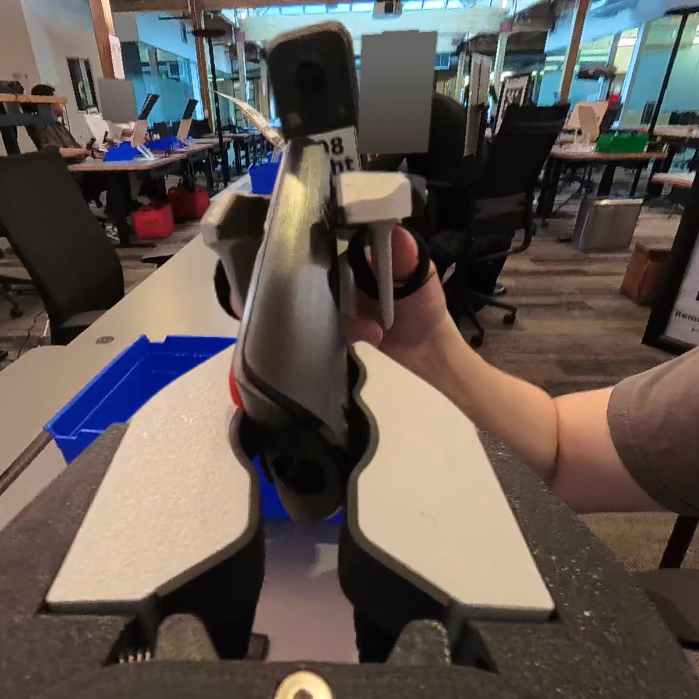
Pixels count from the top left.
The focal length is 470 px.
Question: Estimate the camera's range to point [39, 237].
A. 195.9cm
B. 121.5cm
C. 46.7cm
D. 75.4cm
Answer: B.

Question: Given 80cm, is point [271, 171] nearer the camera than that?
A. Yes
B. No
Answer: B.

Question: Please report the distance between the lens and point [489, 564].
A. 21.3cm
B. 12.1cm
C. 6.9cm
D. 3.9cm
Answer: C.

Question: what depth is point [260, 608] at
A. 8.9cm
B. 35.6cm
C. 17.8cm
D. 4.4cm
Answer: B.

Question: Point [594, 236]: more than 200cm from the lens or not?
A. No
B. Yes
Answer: B.

